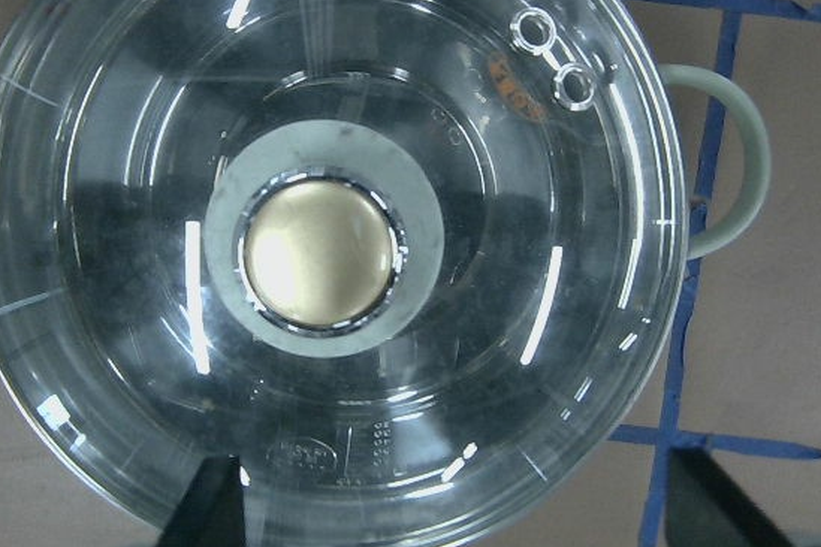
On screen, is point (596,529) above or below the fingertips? Point (596,529) appears below the fingertips in the photo.
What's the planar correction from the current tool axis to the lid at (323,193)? You'd move 1.2 inches to the left and 2.4 inches up.
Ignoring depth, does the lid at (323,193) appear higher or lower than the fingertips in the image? The lid at (323,193) is higher in the image.
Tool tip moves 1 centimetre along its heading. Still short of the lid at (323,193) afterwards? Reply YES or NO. YES.
